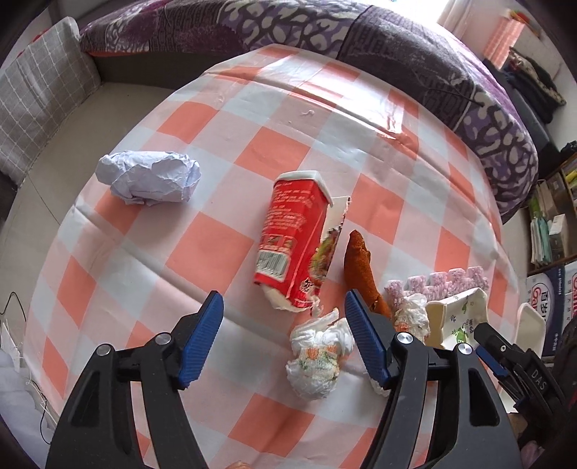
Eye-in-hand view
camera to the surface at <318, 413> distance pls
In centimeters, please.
14.0cm
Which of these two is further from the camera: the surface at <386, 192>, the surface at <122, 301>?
the surface at <386, 192>
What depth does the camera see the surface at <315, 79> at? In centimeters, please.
24.9cm
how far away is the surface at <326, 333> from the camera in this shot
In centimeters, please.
13.6cm
